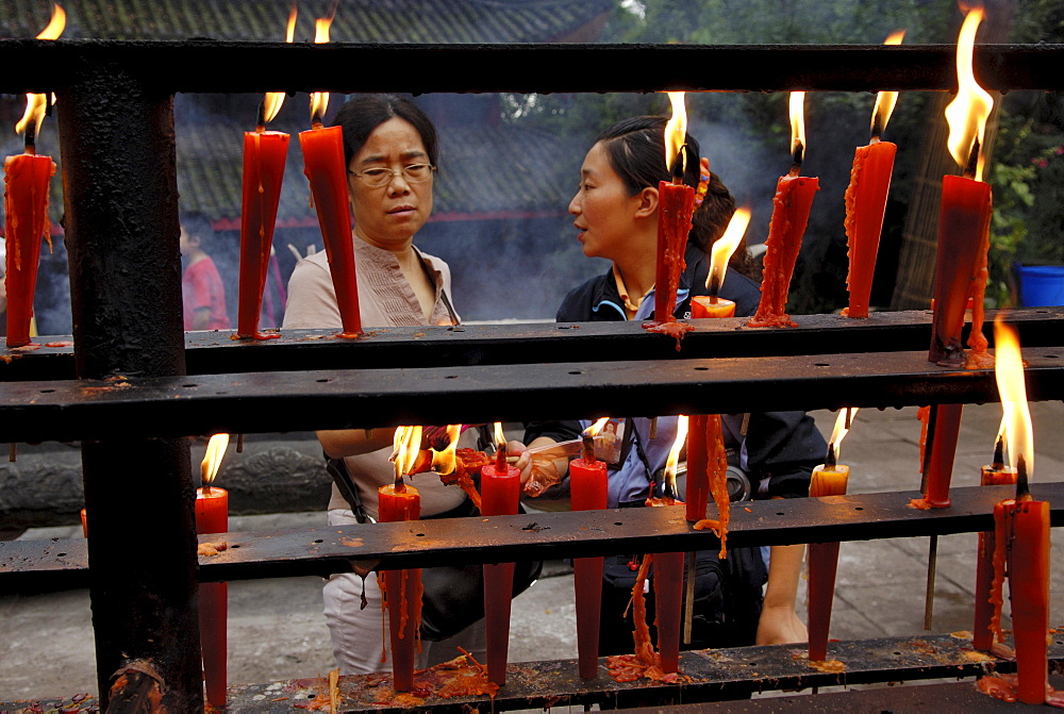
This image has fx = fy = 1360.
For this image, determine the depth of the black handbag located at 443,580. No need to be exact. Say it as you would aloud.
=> One hundred ninety-five centimetres.
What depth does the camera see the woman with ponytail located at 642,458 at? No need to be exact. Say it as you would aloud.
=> One hundred ninety-seven centimetres.
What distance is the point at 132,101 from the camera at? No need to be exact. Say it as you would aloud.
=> One hundred twenty-five centimetres.
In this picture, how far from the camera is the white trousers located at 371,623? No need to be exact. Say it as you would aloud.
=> Two hundred one centimetres.
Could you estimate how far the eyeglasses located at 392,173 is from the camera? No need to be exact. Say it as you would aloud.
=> Two hundred eleven centimetres.
